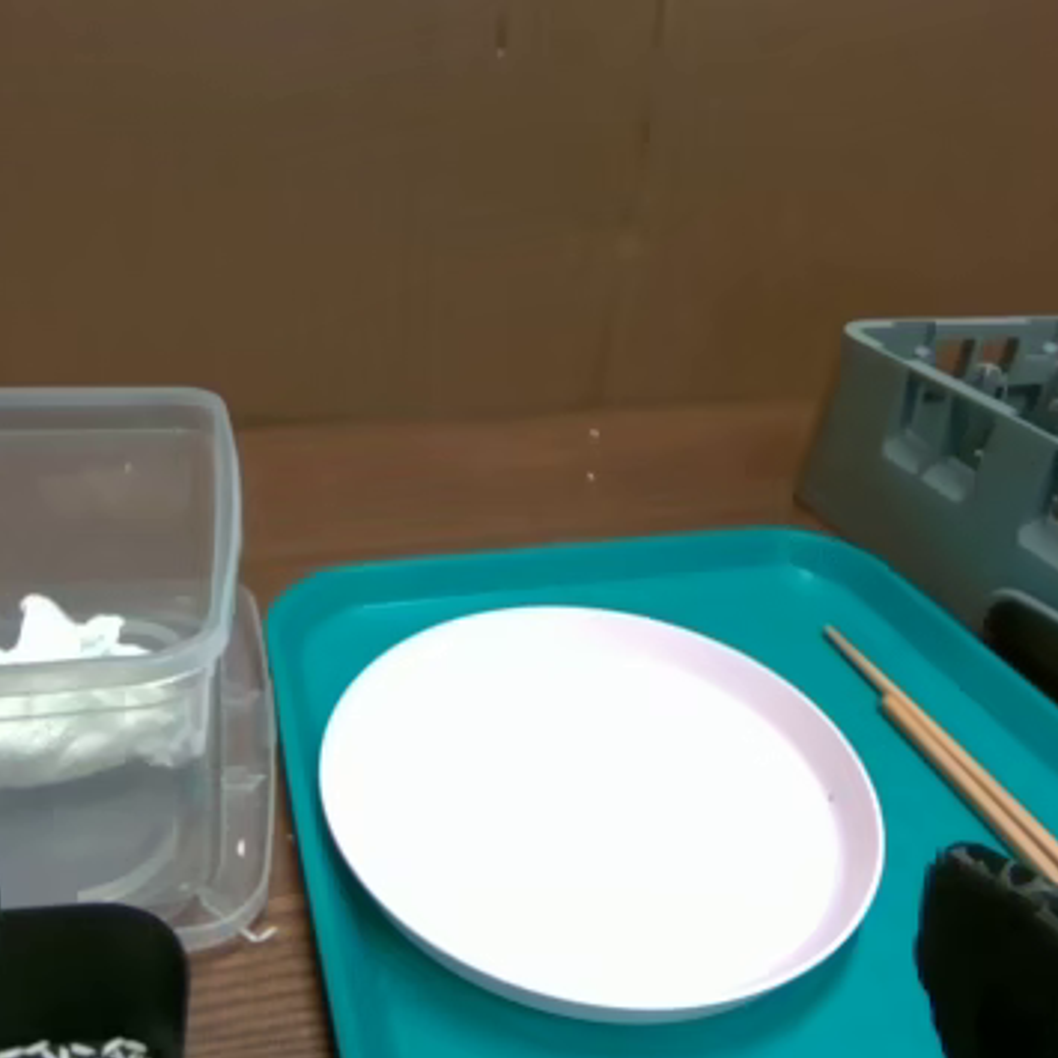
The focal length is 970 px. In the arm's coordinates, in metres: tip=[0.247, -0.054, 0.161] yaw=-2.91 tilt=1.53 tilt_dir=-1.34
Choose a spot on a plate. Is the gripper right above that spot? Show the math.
Plate: at (600, 809)
Spot straight below the gripper: below the image
Offset right in the image: about 0.061 m
Offset up in the image: about 0.180 m
Image right, in the arm's axes = (cos(yaw), sin(yaw)) = (cos(-2.91), sin(-2.91)) = (-0.973, -0.230)
Image up, in the arm's axes = (-sin(yaw), cos(yaw)) = (0.230, -0.973)
Move = offset right * image right + offset up * image up = 0.061 * (-0.973, -0.230) + 0.180 * (0.230, -0.973) = (-0.018, -0.189) m
Goal = tip + move = (0.247, -0.054) + (-0.018, -0.189) = (0.229, -0.243) m
Length of the move = sqrt((-0.018)^2 + (-0.189)^2) = 0.190 m
Lined up (within 0.02 m)? 0.190 >= 0.02, so no
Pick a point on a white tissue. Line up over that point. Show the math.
White tissue: at (123, 725)
Spot straight below the gripper: below the image
Offset right in the image: about -0.077 m
Offset up in the image: about 0.121 m
Image right, in the arm's axes = (cos(yaw), sin(yaw)) = (cos(-2.91), sin(-2.91)) = (-0.973, -0.230)
Image up, in the arm's axes = (-sin(yaw), cos(yaw)) = (0.230, -0.973)
Move = offset right * image right + offset up * image up = -0.077 * (-0.973, -0.230) + 0.121 * (0.230, -0.973) = (0.103, -0.100) m
Goal = tip + move = (0.247, -0.054) + (0.103, -0.100) = (0.350, -0.154) m
Length of the move = sqrt(0.103^2 + (-0.100)^2) = 0.144 m
Already lined up (within 0.02 m)? 0.144 >= 0.02, so no
